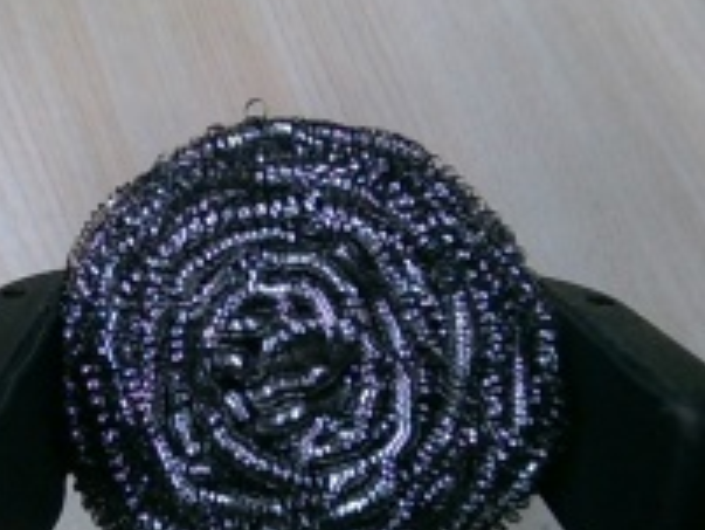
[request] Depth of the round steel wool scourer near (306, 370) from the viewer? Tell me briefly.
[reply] Close to 70 mm.
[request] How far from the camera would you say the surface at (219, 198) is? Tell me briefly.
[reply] Estimated at 72 mm.
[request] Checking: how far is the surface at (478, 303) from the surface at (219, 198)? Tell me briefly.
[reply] Close to 26 mm.
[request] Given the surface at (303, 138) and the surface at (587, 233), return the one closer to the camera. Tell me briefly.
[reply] The surface at (303, 138) is in front.
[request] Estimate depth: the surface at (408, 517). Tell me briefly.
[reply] Estimated at 70 mm.
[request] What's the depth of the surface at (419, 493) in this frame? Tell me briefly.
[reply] About 70 mm.
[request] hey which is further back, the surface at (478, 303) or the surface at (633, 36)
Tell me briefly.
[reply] The surface at (633, 36) is further.
